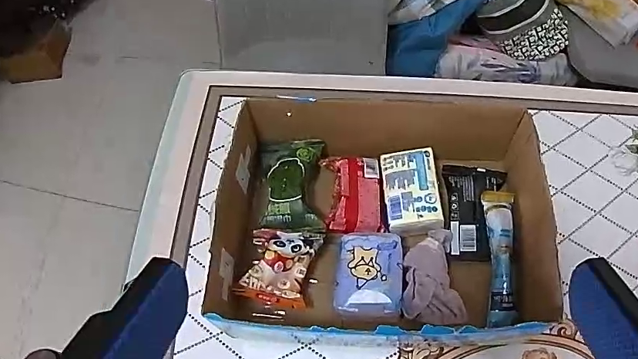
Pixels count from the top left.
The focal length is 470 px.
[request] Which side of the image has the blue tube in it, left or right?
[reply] Right.
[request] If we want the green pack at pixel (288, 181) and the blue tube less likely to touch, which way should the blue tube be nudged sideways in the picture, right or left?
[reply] Right.
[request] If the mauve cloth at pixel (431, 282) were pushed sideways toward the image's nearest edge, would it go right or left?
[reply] Right.
